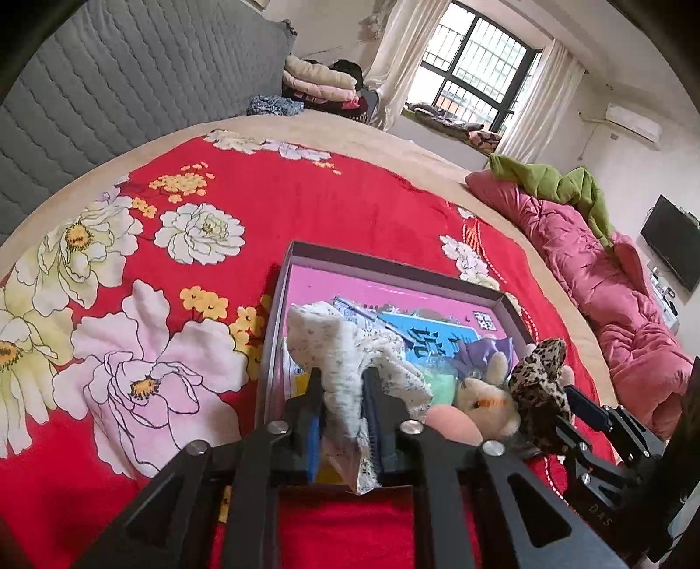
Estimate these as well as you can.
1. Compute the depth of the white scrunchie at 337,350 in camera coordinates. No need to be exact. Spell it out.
Ten centimetres.
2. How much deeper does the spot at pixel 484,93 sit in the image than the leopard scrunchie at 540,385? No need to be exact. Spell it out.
Two hundred seventeen centimetres.
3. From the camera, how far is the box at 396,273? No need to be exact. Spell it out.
Thirty centimetres.
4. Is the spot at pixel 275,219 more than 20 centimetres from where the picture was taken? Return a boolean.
True
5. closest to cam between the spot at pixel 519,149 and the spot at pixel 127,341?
The spot at pixel 127,341.
